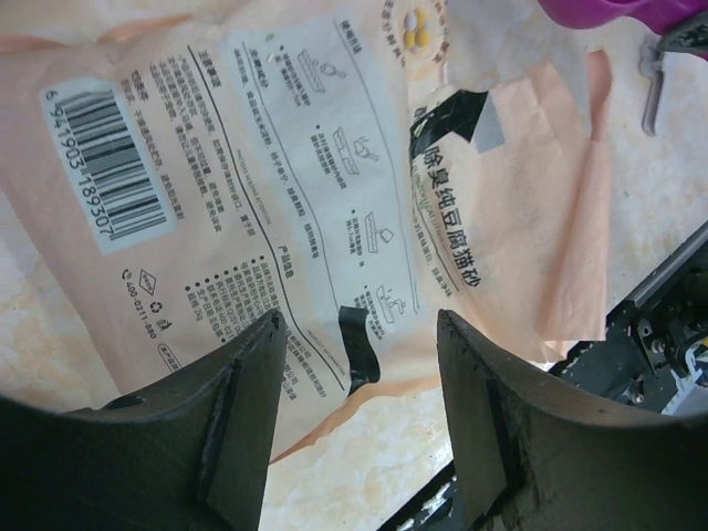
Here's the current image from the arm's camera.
[request] How far is point 258,103 from me, looking through this camera? [m] Reply in plain English.
[reply] The z-distance from the camera to point 258,103 is 0.198 meters.
[request] Depth-wise, which is further back, point 428,70 or point 238,61? Reply in plain English.
[reply] Of the two, point 428,70 and point 238,61, the farther is point 428,70.
[request] Distance from camera to point 374,209: does it exceed 0.5 meters? Answer yes or no.
[reply] no
[request] How far does the camera sit from point 94,18? [m] Reply in plain English.
[reply] Relative to the camera, point 94,18 sits at a depth of 0.228 meters.
[request] Nearer to camera: point 40,86, or point 485,343? Reply in plain English.
[reply] For point 40,86 versus point 485,343, closer to the camera is point 485,343.
